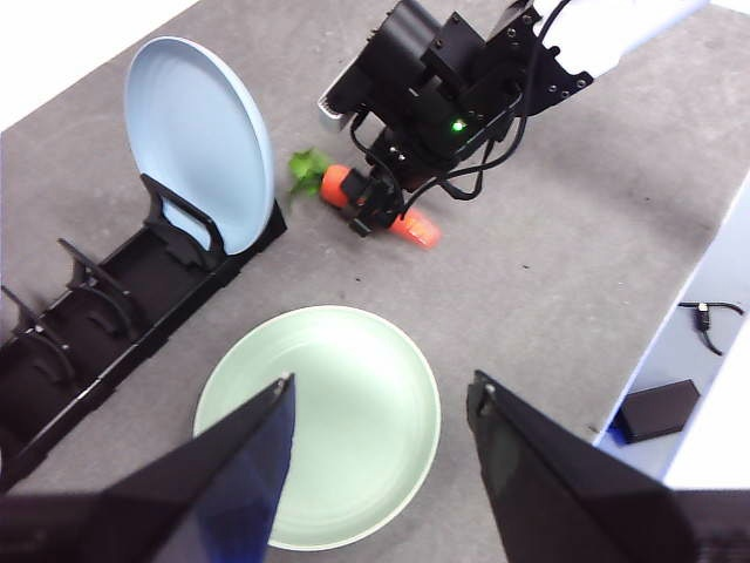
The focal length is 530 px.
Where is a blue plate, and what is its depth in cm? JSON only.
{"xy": [196, 128], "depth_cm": 51.0}
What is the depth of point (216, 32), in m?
0.77
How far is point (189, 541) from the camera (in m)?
0.07
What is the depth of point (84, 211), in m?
0.61
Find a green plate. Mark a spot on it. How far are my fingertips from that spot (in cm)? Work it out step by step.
Where the fingertips would meet: pixel (383, 389), depth ≈ 13.3 cm
Green plate: pixel (368, 401), depth ≈ 45.4 cm
Ahead = object depth - fingertip depth = 45.4 - 13.3 = 32.1 cm
Right of the fingertips ≈ -1.3 cm
Down from the fingertips ≈ 7.5 cm
Total distance = √(ahead² + right² + down²) = √(32.1² + (-1.3)² + 7.5²) = 33.0 cm
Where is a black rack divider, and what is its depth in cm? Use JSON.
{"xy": [66, 357], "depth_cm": 48.1}
